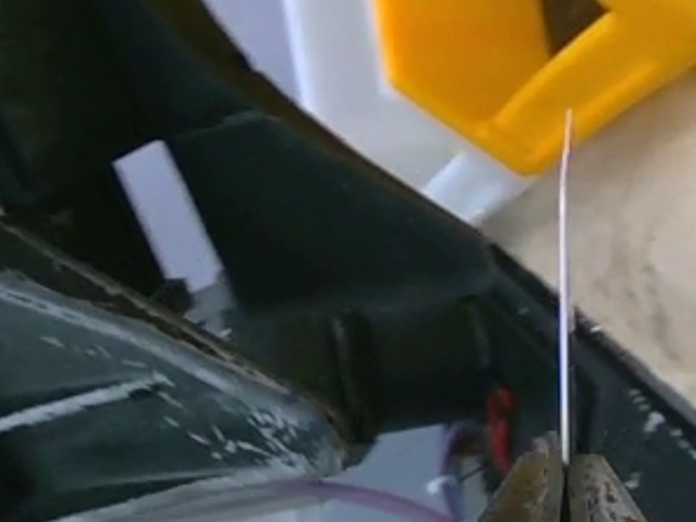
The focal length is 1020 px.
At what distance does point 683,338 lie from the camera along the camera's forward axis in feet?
1.164

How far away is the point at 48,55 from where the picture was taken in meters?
0.249

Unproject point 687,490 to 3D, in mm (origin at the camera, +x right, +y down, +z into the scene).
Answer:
(123, 84, 353)

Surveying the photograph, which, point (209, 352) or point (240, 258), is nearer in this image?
point (209, 352)

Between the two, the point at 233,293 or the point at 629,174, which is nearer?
the point at 233,293

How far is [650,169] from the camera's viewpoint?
0.366 m

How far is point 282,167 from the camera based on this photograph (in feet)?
0.833

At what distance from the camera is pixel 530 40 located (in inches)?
15.69

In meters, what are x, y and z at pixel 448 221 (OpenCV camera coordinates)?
(0.024, -0.009, 0.242)

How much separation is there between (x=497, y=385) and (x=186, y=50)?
27.5cm

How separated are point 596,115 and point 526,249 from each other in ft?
0.466

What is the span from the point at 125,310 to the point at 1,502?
5.3 cm

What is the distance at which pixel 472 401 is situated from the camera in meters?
0.485

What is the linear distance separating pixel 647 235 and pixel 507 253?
123 millimetres

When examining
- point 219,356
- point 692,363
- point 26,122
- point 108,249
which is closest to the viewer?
point 219,356

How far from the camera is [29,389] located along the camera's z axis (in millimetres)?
198

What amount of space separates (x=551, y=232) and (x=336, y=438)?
0.929 feet

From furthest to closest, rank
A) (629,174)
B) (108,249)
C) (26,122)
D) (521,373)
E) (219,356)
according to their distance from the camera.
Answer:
(521,373) → (629,174) → (108,249) → (26,122) → (219,356)

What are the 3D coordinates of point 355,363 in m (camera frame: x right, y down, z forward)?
(0.005, 0.046, 0.462)

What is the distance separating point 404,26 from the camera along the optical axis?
15.19 inches

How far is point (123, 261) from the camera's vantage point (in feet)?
0.878

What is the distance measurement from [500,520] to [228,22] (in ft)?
2.028

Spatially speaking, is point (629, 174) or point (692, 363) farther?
point (629, 174)
